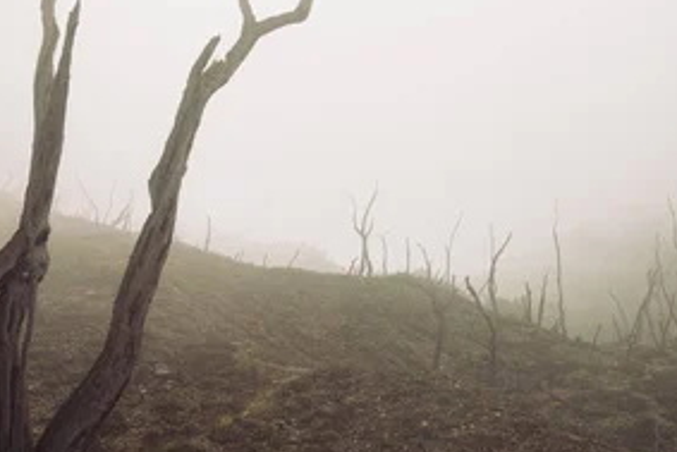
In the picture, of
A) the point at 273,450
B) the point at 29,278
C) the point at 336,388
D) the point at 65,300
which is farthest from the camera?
the point at 65,300

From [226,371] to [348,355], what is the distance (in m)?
9.74

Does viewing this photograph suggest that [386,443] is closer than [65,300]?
Yes

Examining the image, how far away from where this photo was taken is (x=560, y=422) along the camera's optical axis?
25.5m

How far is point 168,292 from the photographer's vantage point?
34.7m

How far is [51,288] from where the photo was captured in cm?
3314

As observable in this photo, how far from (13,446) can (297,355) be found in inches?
864

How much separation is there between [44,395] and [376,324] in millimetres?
19928

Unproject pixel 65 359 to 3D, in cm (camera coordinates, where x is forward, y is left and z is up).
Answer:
(2411, 967, -480)

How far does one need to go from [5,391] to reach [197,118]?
5338mm

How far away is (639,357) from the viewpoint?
121 ft

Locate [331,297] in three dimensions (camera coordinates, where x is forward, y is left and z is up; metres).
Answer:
(39.94, 0.59, -3.98)

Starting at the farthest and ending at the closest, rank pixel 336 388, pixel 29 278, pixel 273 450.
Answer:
pixel 336 388, pixel 273 450, pixel 29 278

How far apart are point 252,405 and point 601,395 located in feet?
50.9

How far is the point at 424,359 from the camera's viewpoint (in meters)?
35.0

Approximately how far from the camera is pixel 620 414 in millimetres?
29159

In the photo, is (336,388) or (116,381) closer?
(116,381)

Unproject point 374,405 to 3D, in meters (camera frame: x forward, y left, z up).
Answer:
(23.00, -0.99, -5.63)

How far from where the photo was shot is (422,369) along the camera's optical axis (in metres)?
33.6

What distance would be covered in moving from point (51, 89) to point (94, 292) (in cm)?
2306

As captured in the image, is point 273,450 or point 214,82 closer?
point 214,82

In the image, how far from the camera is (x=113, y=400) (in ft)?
35.7

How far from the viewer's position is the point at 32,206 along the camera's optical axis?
1038 centimetres
